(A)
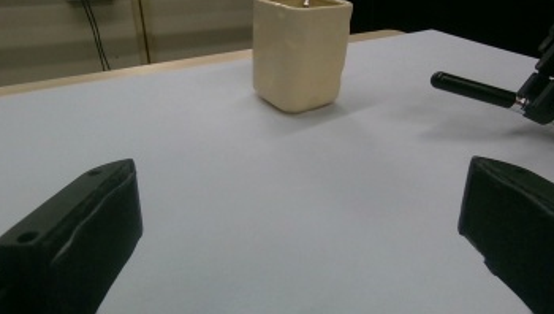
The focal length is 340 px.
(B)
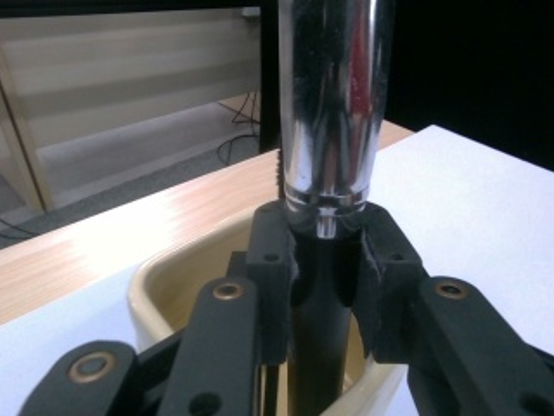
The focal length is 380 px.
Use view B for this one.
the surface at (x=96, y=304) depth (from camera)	24.1 centimetres
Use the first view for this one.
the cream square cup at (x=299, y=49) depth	32.2 centimetres
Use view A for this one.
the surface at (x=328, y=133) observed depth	33.9 centimetres
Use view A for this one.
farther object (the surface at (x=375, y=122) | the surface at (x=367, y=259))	The surface at (x=375, y=122)
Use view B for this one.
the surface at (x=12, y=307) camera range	25.8 centimetres
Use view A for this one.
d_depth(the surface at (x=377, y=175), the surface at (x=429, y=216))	3.9 centimetres
